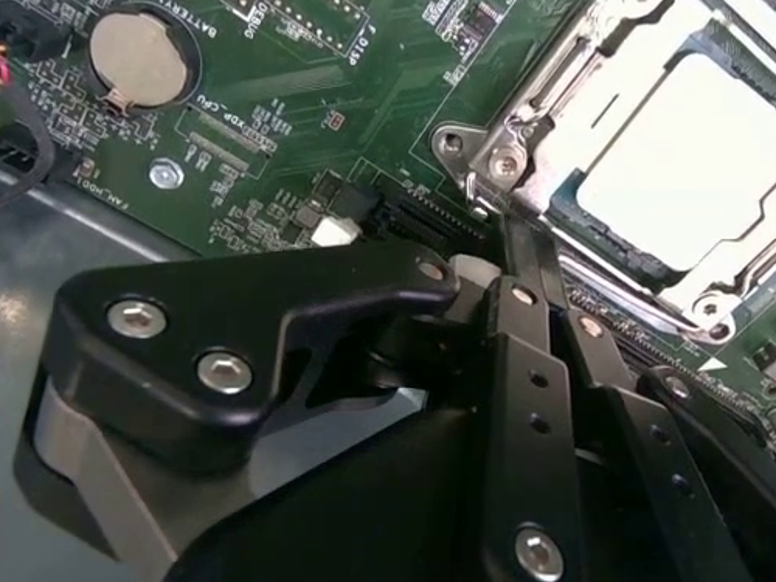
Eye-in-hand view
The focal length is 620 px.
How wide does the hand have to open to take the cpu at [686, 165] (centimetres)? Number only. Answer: 4.4
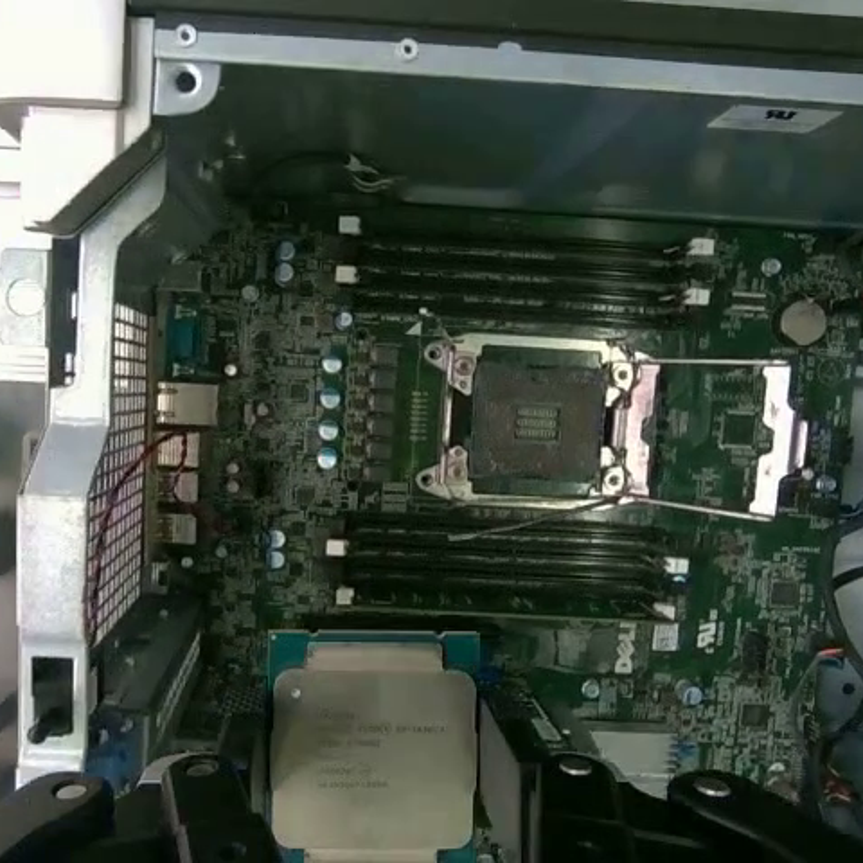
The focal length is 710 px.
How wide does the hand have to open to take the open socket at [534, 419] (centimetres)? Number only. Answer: 6.9
